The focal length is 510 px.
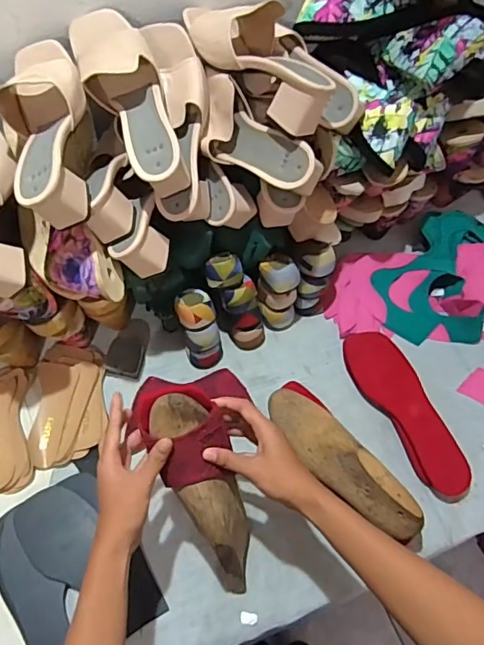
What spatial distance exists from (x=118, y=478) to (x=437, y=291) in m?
0.58

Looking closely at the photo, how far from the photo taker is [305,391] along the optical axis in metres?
0.72

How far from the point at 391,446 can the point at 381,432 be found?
23 millimetres

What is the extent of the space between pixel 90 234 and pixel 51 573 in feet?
1.38

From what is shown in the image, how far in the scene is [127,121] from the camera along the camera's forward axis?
584 millimetres

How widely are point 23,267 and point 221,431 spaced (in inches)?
11.23

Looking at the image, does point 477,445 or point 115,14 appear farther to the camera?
point 477,445

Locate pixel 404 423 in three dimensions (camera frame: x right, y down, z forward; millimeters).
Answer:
(222, 139, 698)

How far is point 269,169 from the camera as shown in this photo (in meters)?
0.62

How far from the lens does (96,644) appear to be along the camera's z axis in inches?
15.73

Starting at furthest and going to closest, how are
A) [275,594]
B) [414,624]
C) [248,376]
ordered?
1. [248,376]
2. [275,594]
3. [414,624]

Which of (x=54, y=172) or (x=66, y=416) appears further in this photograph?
(x=66, y=416)

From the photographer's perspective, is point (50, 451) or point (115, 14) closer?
point (115, 14)

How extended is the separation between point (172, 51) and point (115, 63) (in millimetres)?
87

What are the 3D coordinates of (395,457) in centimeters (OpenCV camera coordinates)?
(21.2, 18.7, 70.3)

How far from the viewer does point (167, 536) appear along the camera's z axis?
641 mm

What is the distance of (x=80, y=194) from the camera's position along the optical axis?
1.800 ft

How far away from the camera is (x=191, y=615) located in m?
0.59

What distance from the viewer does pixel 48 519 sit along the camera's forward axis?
631 millimetres

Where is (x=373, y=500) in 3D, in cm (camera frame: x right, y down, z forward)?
(15.5, 21.2, 59.9)

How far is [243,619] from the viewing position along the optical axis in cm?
58.7

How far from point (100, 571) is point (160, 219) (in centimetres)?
40.1

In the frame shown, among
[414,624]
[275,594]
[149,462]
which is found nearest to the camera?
[414,624]
